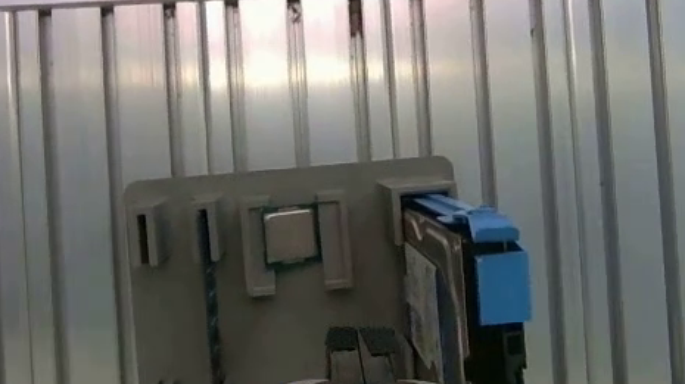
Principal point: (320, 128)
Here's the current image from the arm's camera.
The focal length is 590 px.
1. What is the position of the chip expressed in the camera frame? Axes: x right, y down, z forward. Answer in centimeters.
(-1.8, 6.6, 35.8)
2. Estimate where the disk is relative to the camera in 3D, returning x, y, z in centimeters with axes x right, y down, z forward.
(5.2, 6.4, 25.2)
